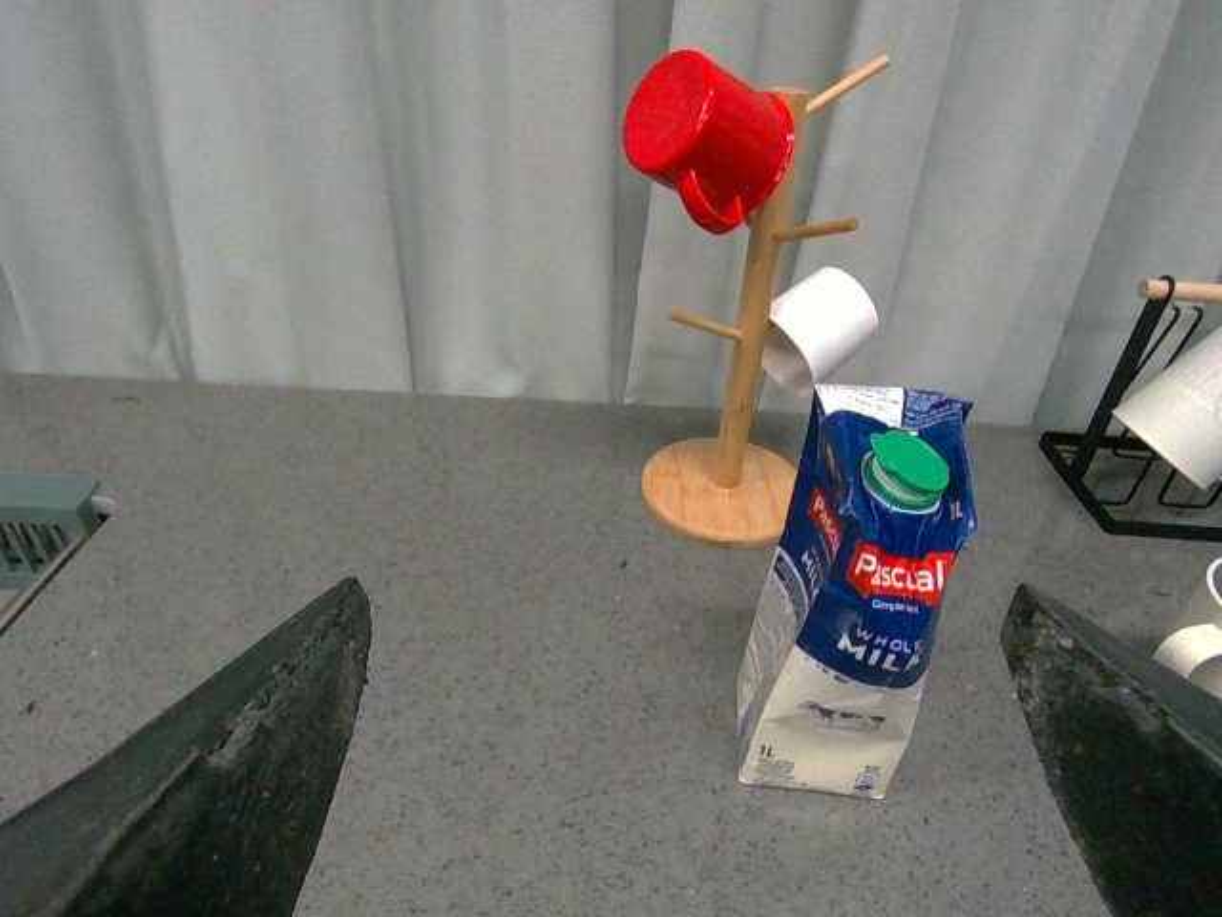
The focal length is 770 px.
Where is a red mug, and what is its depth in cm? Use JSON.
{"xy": [707, 134], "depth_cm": 38.5}
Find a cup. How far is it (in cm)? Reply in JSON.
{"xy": [825, 316], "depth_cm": 51.0}
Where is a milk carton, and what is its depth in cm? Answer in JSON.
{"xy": [881, 520], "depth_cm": 29.0}
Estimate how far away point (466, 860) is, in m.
0.347
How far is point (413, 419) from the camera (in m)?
0.663
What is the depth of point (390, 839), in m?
0.353
